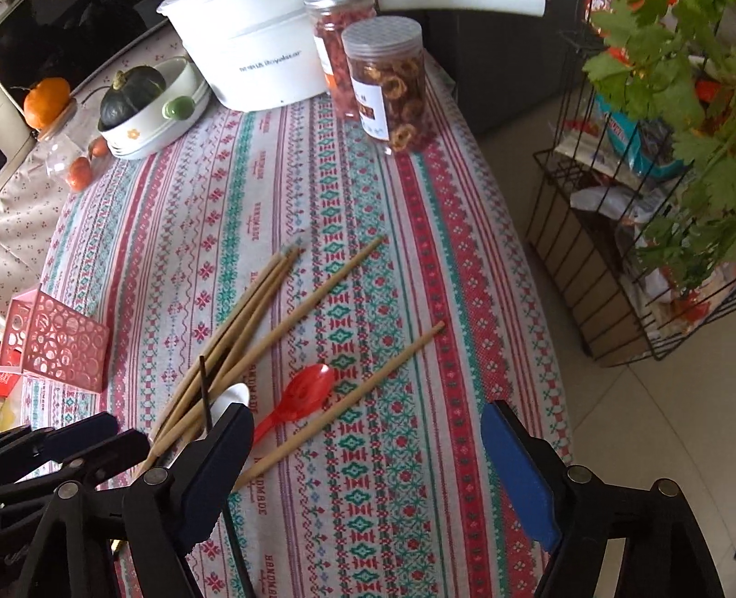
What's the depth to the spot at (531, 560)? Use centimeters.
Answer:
15.0
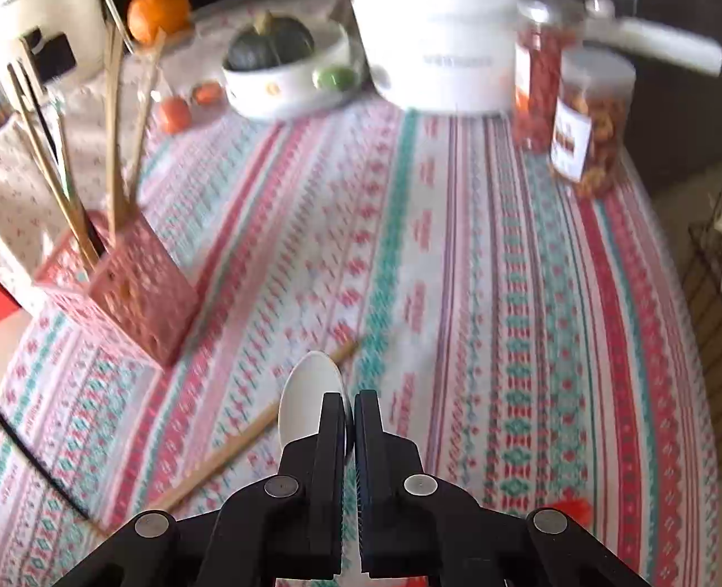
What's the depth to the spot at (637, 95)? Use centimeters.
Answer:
45.8
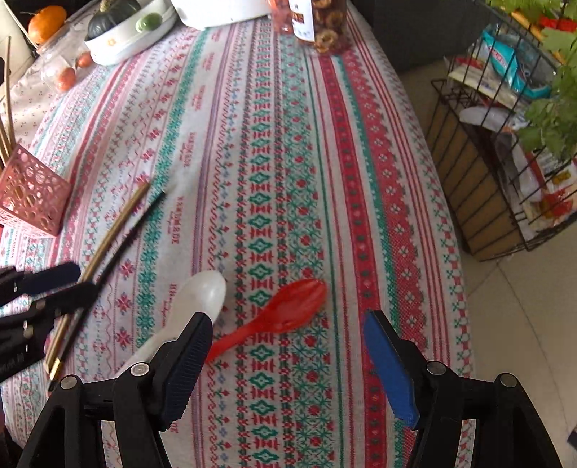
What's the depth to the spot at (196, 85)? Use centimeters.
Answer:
24.7
